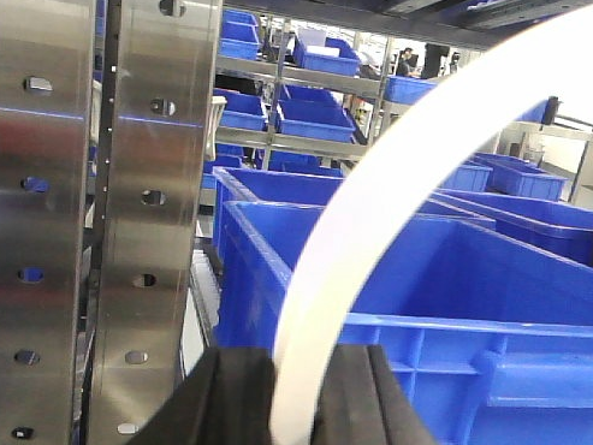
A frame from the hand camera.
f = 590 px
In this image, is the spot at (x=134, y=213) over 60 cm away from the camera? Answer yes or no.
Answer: No
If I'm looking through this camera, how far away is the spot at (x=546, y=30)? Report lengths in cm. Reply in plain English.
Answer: The depth of the spot at (x=546, y=30) is 8.7 cm.
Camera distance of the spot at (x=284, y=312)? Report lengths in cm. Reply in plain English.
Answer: The depth of the spot at (x=284, y=312) is 9.9 cm.
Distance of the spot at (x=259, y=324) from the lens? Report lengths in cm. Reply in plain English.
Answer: The camera depth at the spot at (x=259, y=324) is 46.4 cm.
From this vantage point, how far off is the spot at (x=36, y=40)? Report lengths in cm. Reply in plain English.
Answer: From the viewpoint of this photo, the spot at (x=36, y=40) is 25.9 cm away.
